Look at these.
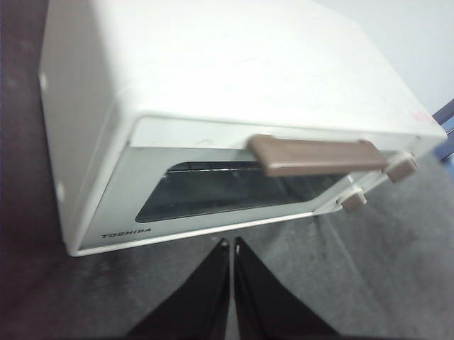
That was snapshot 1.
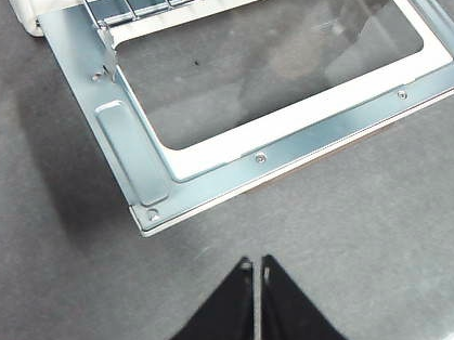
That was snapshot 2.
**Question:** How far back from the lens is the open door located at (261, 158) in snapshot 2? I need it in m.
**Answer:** 0.310 meters

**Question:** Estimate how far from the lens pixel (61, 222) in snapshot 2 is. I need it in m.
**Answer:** 0.316 meters

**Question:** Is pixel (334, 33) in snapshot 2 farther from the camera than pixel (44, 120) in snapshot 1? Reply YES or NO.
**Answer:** YES

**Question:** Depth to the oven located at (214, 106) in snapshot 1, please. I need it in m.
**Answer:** 0.172 meters

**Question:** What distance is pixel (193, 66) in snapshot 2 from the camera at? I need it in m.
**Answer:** 0.378 meters

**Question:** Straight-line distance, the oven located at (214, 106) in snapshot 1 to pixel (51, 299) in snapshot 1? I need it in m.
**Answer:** 0.214 meters

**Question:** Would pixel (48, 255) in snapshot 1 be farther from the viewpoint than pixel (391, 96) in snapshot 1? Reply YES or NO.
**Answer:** NO

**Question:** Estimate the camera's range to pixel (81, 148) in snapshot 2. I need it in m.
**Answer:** 0.338 meters

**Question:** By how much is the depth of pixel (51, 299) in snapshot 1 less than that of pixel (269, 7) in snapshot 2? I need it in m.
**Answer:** 0.151 meters

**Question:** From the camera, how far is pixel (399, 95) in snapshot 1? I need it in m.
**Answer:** 0.345 meters

